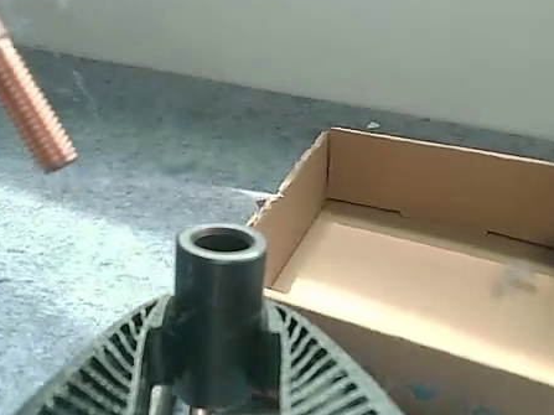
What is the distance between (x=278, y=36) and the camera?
0.49 meters

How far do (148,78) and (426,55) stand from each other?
0.27 metres

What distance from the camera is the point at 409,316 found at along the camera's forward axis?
11.23 inches

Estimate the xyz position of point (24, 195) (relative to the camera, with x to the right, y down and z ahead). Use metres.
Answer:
(-0.179, -0.009, 0.389)

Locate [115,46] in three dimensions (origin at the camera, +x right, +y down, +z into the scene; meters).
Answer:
(-0.172, -0.172, 0.588)

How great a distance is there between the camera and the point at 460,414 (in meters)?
0.22

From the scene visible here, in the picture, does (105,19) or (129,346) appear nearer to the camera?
(129,346)

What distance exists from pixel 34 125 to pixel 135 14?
0.48 meters

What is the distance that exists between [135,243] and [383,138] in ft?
0.53

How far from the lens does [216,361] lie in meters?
0.11

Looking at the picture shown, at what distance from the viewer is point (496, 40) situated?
0.41 m

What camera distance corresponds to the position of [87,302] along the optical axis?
0.978ft

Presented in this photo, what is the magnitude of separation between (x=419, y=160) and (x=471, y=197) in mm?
36

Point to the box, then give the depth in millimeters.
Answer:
(455, 283), 305 millimeters

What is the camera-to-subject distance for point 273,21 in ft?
1.60

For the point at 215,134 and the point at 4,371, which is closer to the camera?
the point at 4,371

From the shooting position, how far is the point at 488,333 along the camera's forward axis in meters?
0.28

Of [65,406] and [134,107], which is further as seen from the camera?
[134,107]
